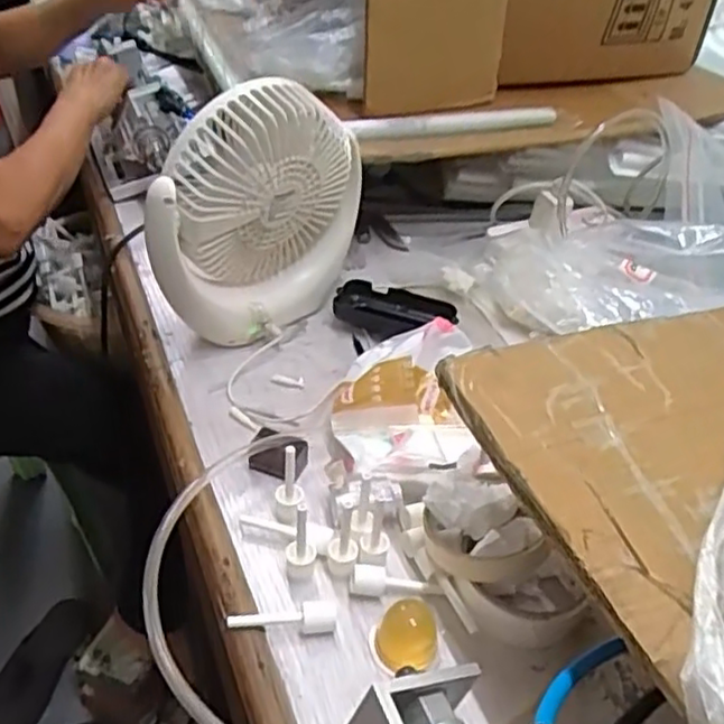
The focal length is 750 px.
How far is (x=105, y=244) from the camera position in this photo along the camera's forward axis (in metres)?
0.800

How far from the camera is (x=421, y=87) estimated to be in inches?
31.63

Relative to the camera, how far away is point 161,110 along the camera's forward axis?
0.841 meters

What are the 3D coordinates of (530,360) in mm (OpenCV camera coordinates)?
(100, -1, 447)

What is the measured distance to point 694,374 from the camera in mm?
447

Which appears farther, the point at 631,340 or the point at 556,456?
the point at 631,340

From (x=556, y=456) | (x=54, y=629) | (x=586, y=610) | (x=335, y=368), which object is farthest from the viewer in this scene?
(x=54, y=629)

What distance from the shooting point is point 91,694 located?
1.100 metres

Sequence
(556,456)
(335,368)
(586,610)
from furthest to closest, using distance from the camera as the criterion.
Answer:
(335,368), (586,610), (556,456)

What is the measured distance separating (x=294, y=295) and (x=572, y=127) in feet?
1.213

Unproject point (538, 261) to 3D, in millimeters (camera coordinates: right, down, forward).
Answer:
(163, -93, 693)

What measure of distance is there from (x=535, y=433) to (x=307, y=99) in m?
0.341

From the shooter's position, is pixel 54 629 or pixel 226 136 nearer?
pixel 226 136

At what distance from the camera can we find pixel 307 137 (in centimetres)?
60.3

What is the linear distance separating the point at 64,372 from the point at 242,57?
0.448 meters

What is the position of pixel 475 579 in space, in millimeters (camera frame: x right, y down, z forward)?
(69, 132, 456)

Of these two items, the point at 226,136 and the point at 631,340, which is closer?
the point at 631,340

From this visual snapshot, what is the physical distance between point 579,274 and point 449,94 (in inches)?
10.88

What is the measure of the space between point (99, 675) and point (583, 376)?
0.946 metres

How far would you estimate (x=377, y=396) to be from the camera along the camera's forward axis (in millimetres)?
567

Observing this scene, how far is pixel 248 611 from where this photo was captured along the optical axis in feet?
1.491

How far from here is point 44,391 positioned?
3.063 feet

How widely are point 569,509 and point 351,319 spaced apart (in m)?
0.374
